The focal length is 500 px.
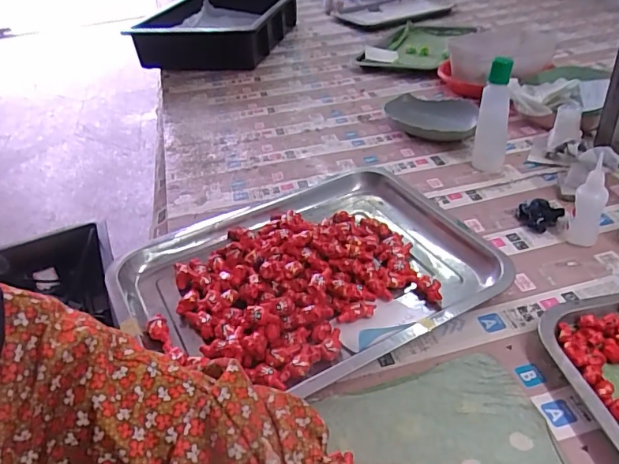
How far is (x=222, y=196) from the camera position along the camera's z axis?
2.152ft

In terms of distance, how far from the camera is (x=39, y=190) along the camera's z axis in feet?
7.66

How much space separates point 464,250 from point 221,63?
80.1 cm

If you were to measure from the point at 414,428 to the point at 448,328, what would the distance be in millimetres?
107

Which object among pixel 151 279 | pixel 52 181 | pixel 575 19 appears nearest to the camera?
pixel 151 279

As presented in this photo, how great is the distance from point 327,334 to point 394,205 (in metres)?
0.21

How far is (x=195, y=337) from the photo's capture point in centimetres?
48.9

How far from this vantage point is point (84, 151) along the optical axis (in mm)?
2608

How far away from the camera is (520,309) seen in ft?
1.50

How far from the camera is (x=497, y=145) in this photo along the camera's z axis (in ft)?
2.09

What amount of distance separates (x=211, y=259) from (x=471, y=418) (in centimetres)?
29.4

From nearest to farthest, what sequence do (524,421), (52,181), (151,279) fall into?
(524,421) < (151,279) < (52,181)

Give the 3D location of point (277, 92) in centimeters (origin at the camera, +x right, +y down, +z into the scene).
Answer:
(-6.2, -26.9, 96.1)

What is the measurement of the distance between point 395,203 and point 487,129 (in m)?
0.16

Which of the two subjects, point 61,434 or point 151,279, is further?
point 151,279

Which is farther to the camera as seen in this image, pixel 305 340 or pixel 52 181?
pixel 52 181

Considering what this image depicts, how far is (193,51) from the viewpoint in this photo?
3.576 ft

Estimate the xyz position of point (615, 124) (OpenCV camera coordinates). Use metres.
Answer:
(0.376, -0.133, 0.610)

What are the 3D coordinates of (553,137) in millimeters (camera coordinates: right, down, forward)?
(315, -122, 639)

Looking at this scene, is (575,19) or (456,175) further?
(575,19)

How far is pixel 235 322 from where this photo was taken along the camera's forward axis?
45.0 centimetres

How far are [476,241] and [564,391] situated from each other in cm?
16.8

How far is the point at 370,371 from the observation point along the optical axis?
16.50 inches
